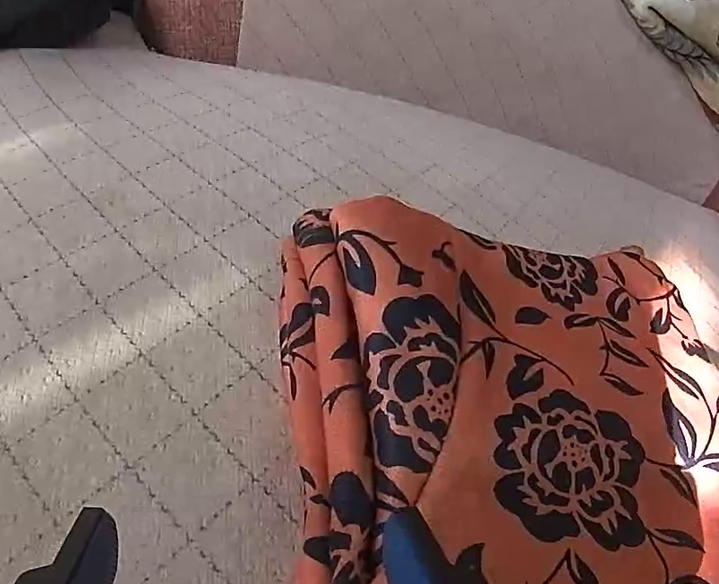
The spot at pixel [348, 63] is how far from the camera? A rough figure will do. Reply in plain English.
Relative to the camera, the spot at pixel [348, 63] sits at a depth of 53 cm.
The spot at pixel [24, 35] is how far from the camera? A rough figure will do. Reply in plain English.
Relative to the camera, the spot at pixel [24, 35] sits at a depth of 35 cm.
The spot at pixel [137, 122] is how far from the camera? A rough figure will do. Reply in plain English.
Relative to the camera, the spot at pixel [137, 122] sits at a depth of 32 cm.
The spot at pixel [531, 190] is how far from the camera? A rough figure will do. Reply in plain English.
Relative to the camera, the spot at pixel [531, 190] sits at a depth of 44 cm.
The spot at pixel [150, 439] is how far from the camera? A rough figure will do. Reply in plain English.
Relative to the camera, the spot at pixel [150, 439] sits at a depth of 18 cm.
